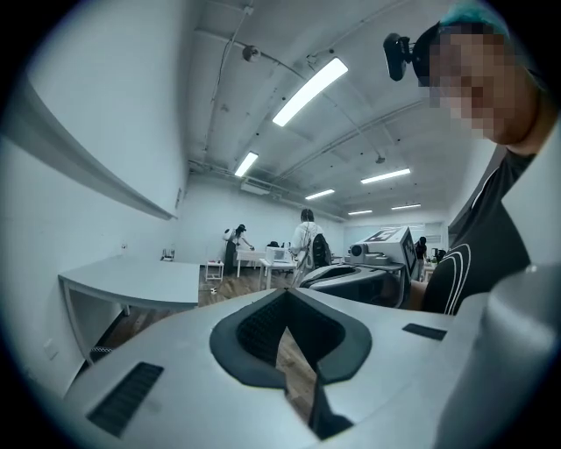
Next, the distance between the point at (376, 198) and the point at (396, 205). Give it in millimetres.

About 913 millimetres.

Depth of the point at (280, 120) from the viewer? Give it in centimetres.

Roughly 163.7 centimetres.

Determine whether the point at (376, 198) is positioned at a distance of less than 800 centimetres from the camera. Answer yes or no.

yes

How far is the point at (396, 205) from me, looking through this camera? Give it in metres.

Roughly 4.527 metres.

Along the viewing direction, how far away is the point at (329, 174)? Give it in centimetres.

It's 409.9 centimetres away.

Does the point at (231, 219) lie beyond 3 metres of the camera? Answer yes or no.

yes

